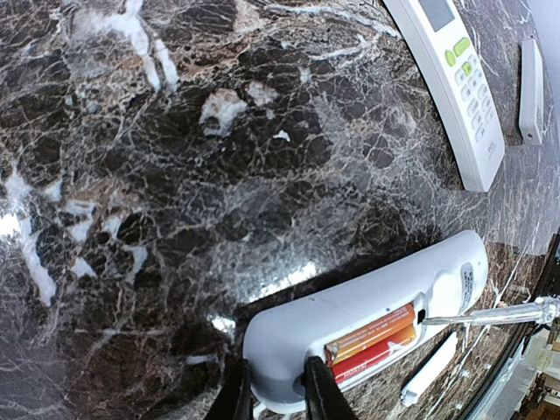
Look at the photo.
**Question:** If a robot mixed up left and right and fetched what it thought was the right one of the orange battery @ [341, 349] and the white remote @ [432, 28] in this image, which would it bring, the orange battery @ [341, 349] or the white remote @ [432, 28]?
**Answer:** The orange battery

**Question:** Is pulling the white remote @ [432, 28] to the left in the photo a way to move it away from the orange battery @ [341, 349]?
**Answer:** No

**Question:** Using screen coordinates where y increases downward, is the dy needed to move a cursor from the orange battery @ [341, 349] to the white remote @ [432, 28] positive or negative?
**Answer:** Negative

